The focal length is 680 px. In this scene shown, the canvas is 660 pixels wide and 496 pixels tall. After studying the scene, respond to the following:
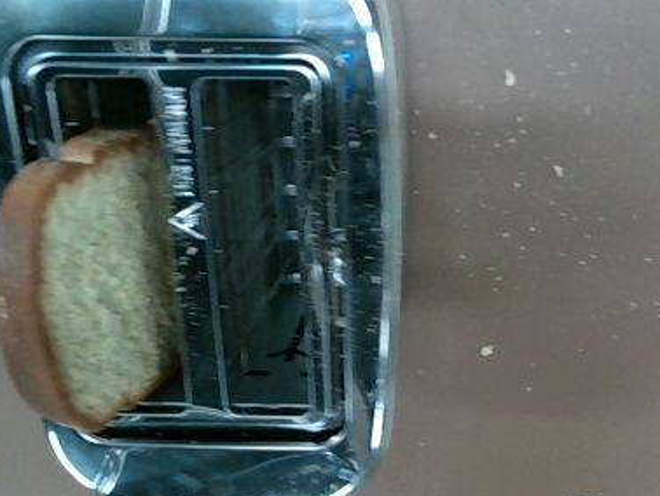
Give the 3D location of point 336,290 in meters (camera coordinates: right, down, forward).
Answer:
(0.003, 0.017, 0.265)

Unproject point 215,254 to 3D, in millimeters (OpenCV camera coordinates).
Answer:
(-44, 2, 269)

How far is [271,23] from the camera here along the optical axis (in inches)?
9.20

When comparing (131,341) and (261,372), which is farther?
(261,372)

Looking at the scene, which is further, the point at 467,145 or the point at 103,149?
the point at 467,145

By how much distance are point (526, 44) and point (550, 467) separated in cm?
30.7

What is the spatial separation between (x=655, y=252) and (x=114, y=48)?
35.0cm

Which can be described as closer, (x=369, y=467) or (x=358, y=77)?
(x=358, y=77)

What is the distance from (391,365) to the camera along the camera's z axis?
0.286m

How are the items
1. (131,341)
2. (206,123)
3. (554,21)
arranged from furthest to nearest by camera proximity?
(554,21)
(131,341)
(206,123)

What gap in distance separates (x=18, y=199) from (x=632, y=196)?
1.147 ft

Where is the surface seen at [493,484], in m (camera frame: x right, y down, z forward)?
(0.125, 0.181, 0.503)

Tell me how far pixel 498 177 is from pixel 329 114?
21.1 centimetres

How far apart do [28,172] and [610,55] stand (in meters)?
0.322

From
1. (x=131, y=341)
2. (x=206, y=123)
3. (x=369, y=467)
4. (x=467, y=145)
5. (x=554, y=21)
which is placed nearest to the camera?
(x=206, y=123)

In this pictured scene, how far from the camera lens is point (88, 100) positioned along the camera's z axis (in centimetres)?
26.5

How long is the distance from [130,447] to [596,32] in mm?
336

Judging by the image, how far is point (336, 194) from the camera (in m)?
0.252

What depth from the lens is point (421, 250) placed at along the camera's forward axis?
1.466ft

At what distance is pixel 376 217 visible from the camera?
25.5 cm

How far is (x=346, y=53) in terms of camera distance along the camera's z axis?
236mm

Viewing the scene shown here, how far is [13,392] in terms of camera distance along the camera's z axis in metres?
0.520

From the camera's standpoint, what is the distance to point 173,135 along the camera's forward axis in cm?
25.2
